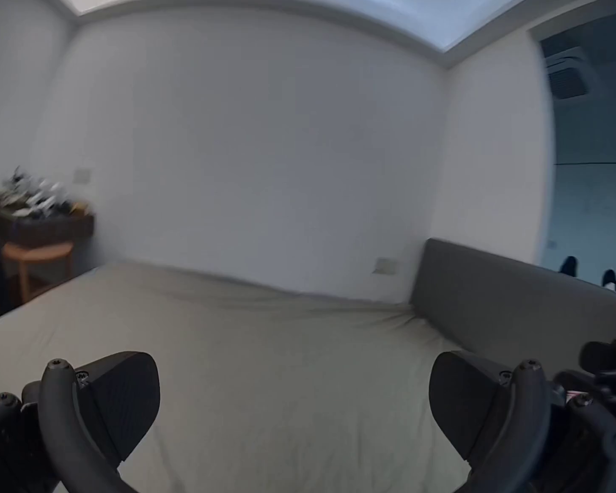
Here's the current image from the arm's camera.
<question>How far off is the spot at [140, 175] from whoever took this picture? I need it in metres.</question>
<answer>1.185m</answer>
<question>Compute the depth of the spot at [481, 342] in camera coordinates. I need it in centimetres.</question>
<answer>89.0cm</answer>
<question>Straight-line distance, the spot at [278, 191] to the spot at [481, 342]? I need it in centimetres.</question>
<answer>133.7cm</answer>
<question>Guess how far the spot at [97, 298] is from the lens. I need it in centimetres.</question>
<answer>75.3cm</answer>
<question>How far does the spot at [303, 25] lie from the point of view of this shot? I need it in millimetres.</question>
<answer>1164mm</answer>
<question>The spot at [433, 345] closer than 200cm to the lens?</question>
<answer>Yes</answer>
